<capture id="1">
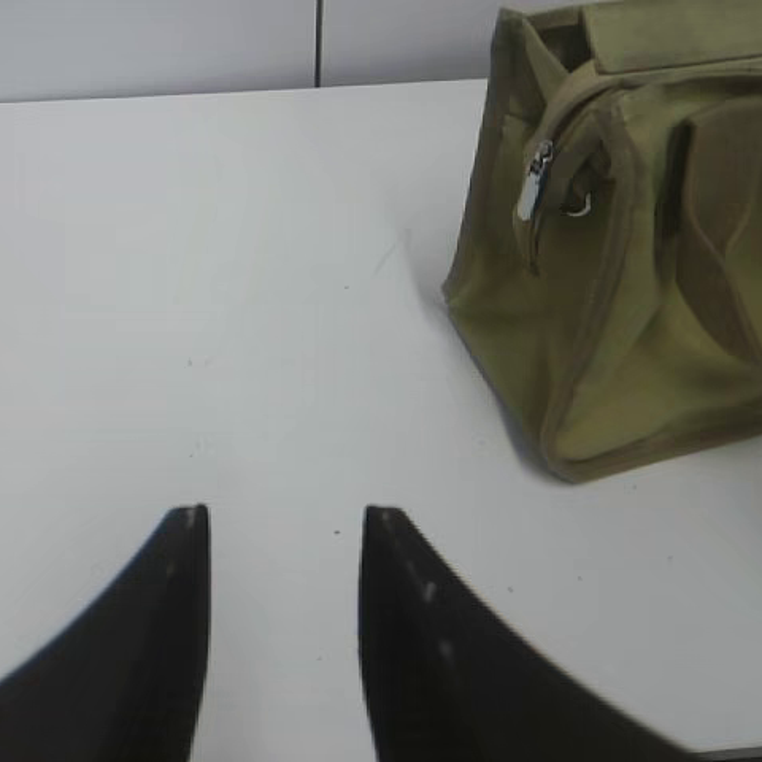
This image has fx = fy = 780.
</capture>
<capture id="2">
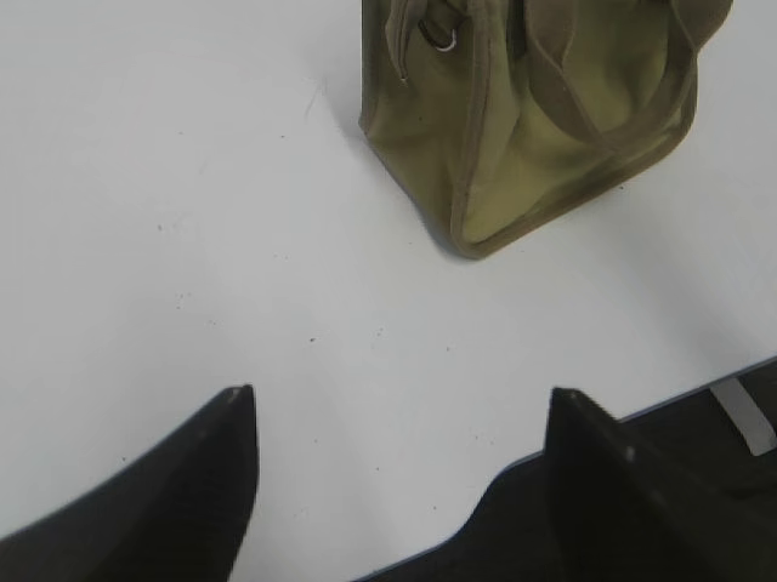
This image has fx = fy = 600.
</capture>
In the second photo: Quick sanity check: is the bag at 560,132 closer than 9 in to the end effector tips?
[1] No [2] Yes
[1]
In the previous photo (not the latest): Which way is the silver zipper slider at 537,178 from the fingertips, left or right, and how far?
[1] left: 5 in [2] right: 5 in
[2]
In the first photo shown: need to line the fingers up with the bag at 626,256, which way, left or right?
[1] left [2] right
[2]
